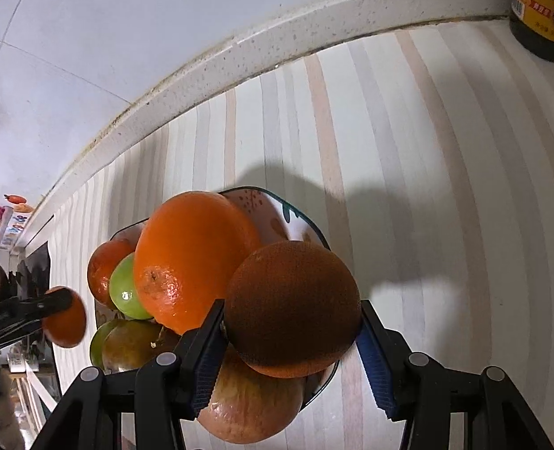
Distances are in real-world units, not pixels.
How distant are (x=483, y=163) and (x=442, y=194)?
0.04 meters

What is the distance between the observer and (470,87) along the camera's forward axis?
13.9 centimetres

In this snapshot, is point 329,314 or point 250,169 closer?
point 329,314

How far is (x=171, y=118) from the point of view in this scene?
0.28 metres

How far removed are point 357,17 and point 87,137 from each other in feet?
1.16

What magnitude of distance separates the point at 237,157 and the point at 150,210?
0.389 feet

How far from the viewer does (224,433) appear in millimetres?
96

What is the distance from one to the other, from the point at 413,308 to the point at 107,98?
34.6 cm

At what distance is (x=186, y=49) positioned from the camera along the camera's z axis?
0.676 feet

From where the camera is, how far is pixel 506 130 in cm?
12.4

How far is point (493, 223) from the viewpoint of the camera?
0.405 feet

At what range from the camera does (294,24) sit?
0.594ft

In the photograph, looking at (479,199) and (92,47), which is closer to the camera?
(479,199)

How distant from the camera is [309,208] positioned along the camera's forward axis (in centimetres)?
18.3

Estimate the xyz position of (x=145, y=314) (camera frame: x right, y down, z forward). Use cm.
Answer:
(-9.8, 6.4, 17.8)

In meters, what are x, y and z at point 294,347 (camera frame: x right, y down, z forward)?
(0.005, 0.040, 0.083)

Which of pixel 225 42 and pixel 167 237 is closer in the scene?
pixel 167 237

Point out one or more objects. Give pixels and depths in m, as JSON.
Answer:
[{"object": "darker orange", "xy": [293, 309], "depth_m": 0.084}]
